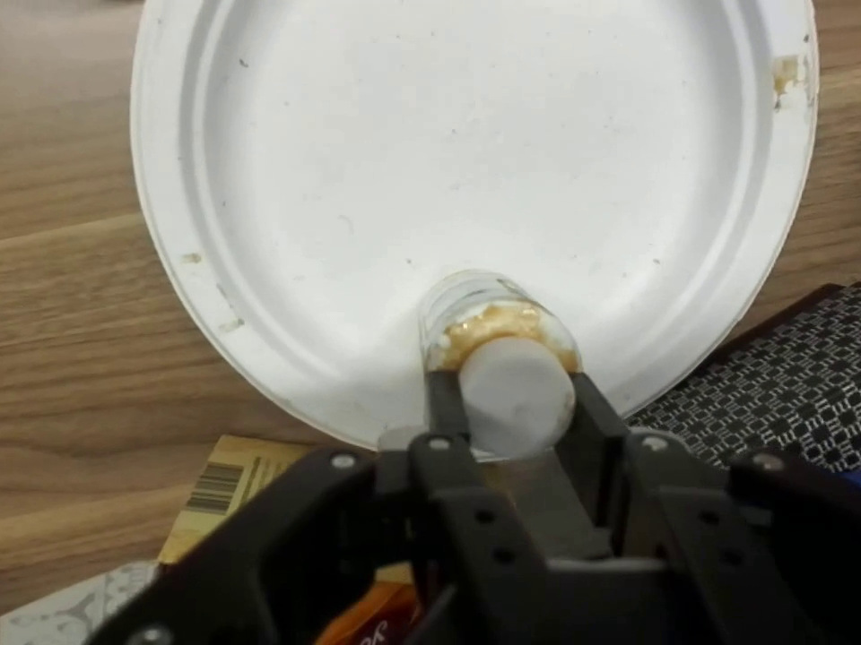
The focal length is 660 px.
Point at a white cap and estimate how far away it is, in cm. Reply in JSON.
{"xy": [518, 393], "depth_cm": 15.3}
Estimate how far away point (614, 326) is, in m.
0.24
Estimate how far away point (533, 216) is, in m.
0.23
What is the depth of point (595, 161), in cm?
23.0
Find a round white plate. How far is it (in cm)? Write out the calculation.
Position in the image: (459, 161)
Edge pixels: (146, 224), (791, 224)
Size in pixels = 791 - 146 = 645 px
Real size ~ 21.2 cm
Distance = focal length * real size / size in pixels = 660 * 21.2 / 645 = 21.7 cm
